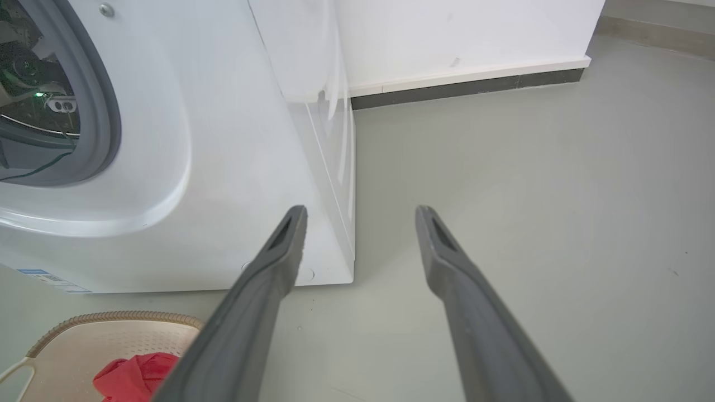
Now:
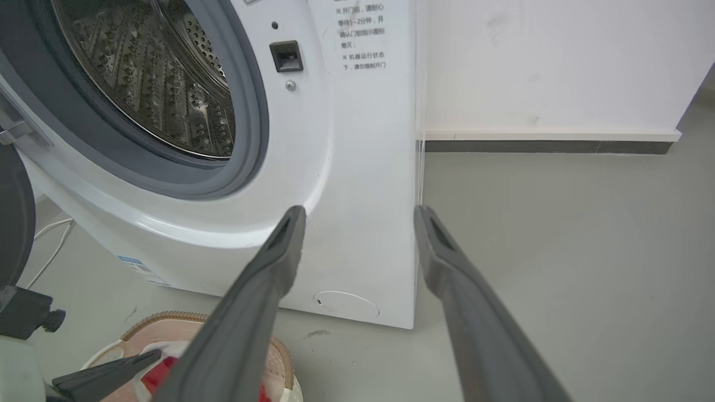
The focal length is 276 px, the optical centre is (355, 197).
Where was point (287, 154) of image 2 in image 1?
[140, 106]
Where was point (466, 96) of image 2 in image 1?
[385, 43]
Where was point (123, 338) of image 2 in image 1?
[29, 355]
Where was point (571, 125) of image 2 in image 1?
[490, 62]
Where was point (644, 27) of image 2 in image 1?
out of view
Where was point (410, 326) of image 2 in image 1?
[349, 280]
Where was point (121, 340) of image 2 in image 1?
[27, 358]
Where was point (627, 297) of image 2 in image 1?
[549, 217]
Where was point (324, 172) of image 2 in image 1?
[183, 119]
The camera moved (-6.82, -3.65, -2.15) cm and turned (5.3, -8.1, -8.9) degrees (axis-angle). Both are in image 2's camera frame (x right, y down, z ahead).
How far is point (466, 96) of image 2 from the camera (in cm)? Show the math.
In image 1: (385, 43)
Lens distortion: small
Corrected for the turn = (385, 43) rotated by (-5.3, 8.1, 8.9) degrees = (444, 80)
Disparity in x = 444 - 466 = -22 px
Pixels from centre = 444 - 355 = 89 px
Depth = (focal length * move right - pixels from centre * move ahead) / disparity = (276 * (-6.82) - 89 * (-2.15)) / (-22) = (-1882.32 - (-191.35)) / (-22) = -1690.97 / (-22) = 76.9 cm
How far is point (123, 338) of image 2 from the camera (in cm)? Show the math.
In image 1: (29, 355)
Lens distortion: too large to triangulate
Depth by eye: about 41.2 cm
